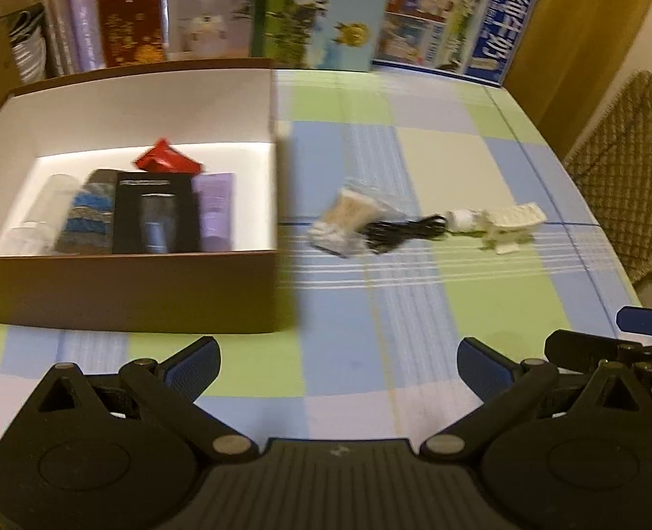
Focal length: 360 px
which nearer pixel (330, 62) vs pixel (568, 286): Pixel (568, 286)
camera depth of pixel (146, 343): 0.280 metres
range to pixel (287, 235): 0.362 metres
distant one of pixel (167, 11), pixel (364, 408): Pixel (167, 11)
pixel (341, 156) depth: 0.436 metres
